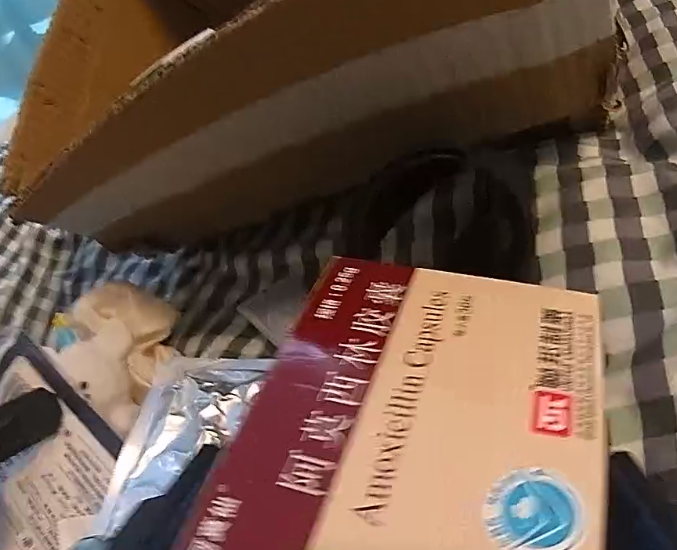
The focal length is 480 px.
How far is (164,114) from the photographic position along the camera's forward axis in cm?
16.0

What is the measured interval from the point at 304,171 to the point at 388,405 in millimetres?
134

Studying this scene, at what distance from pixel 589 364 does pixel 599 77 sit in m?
0.12

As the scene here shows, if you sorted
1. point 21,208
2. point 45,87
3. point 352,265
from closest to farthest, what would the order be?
point 352,265 < point 21,208 < point 45,87

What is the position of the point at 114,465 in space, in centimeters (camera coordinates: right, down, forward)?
(-8.2, 6.4, 14.9)

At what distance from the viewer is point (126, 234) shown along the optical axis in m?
0.25

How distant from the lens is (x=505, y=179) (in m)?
0.14

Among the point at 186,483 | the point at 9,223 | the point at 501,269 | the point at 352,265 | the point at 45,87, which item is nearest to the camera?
the point at 186,483

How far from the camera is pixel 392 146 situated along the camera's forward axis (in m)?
0.19

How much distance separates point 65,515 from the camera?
12.9 centimetres

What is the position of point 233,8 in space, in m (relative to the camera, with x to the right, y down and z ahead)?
(-0.097, -0.224, 0.359)

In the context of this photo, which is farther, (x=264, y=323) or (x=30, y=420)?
(x=264, y=323)

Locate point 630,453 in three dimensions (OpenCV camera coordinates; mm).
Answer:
(68, 42, 94)

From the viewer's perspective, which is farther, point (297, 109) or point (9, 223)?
point (9, 223)

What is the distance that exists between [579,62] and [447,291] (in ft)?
0.34

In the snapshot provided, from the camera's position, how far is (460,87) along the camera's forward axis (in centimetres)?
15.7

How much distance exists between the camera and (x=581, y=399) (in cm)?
8.7

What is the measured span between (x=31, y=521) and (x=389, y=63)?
0.20 metres

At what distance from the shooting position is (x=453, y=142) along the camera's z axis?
19.1cm

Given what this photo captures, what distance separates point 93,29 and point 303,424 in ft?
0.99

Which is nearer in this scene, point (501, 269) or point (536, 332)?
point (536, 332)

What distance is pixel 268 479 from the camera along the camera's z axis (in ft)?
0.29

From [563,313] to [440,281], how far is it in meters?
0.03
